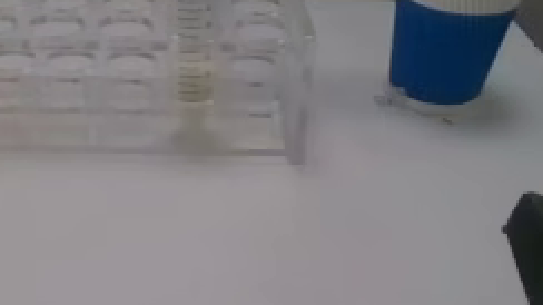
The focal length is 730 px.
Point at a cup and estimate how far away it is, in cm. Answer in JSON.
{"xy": [457, 34], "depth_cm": 42.0}
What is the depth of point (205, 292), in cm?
33.2
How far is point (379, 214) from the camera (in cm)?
37.9
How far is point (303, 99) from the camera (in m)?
0.39
